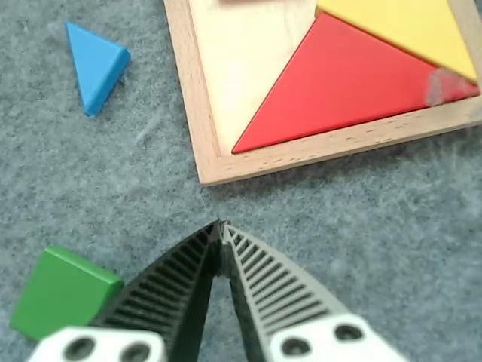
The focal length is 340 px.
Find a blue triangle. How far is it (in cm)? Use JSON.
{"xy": [96, 63], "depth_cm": 15.0}
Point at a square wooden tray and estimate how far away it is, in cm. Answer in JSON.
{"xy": [197, 113], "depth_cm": 14.0}
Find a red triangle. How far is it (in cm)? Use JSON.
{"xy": [346, 84], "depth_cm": 13.1}
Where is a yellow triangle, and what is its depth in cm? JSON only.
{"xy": [399, 26], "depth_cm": 13.1}
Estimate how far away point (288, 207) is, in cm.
13.6
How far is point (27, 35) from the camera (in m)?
0.168
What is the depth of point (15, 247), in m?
0.152
